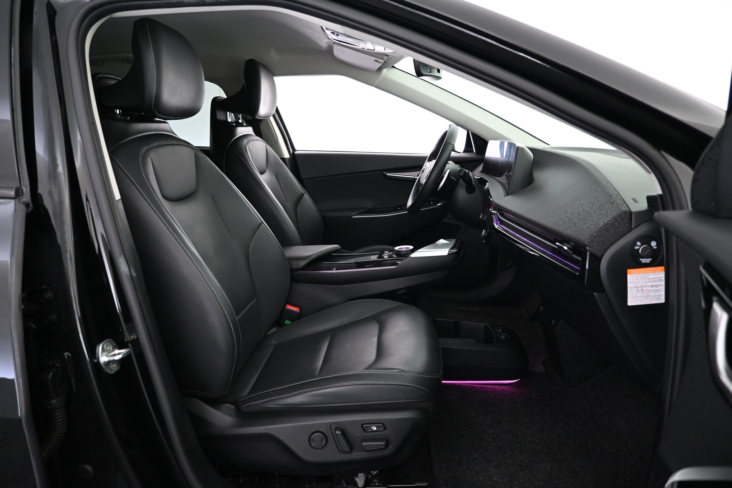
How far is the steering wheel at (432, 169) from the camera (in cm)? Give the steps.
Opposite edges: (454, 124), (412, 214)
Real size ≈ 37.7 cm
Size in the image = √((454 − 412)² + (214 − 124)²) = 99 px
Focal length ≈ 490 px
Distance = focal length × real size ÷ size in the image = 490 × 37.7 ÷ 99 = 186.6 cm
